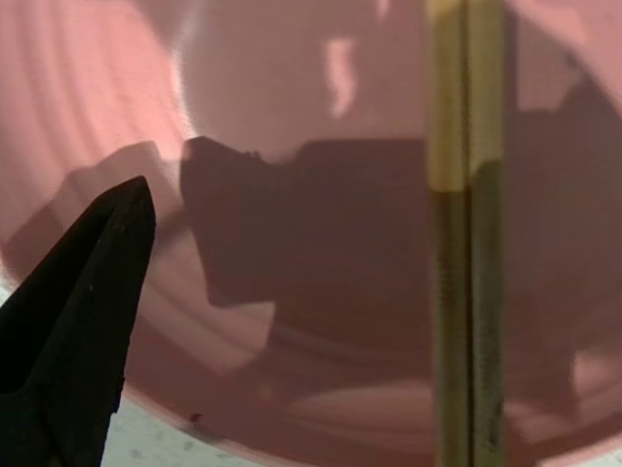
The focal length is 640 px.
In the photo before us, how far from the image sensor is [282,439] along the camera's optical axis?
138 millimetres

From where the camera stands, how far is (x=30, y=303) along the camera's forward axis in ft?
0.294

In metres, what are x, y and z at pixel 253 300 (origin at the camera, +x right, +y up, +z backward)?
(-0.014, -0.016, -0.153)

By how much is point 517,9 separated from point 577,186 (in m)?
0.043

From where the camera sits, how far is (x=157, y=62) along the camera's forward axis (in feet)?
0.479

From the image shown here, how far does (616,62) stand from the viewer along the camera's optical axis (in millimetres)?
144

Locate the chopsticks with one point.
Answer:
(464, 161)

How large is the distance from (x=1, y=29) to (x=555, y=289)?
0.136 meters

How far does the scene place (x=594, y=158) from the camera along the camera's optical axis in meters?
0.148

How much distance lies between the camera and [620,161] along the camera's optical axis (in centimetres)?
14.8

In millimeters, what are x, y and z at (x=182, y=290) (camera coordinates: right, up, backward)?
(-30, -13, -150)

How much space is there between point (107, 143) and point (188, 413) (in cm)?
6.2

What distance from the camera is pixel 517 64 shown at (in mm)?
146

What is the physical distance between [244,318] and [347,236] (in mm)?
31

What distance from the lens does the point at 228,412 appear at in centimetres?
13.9
